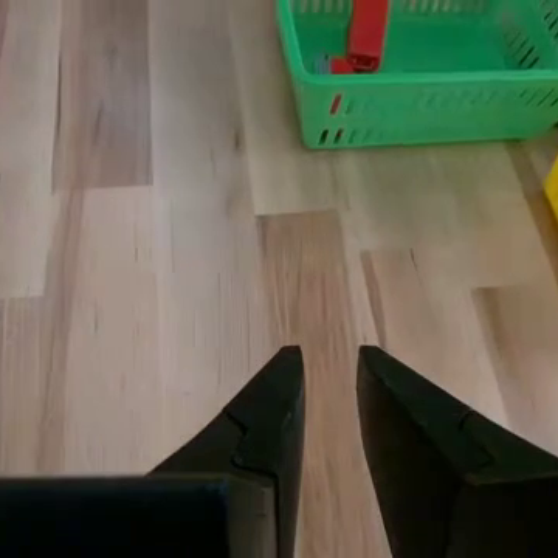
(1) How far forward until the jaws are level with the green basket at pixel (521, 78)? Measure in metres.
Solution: 0.120 metres forward.
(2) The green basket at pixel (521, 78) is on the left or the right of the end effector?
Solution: Right!
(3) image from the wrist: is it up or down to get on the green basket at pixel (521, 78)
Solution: Up, in the image.
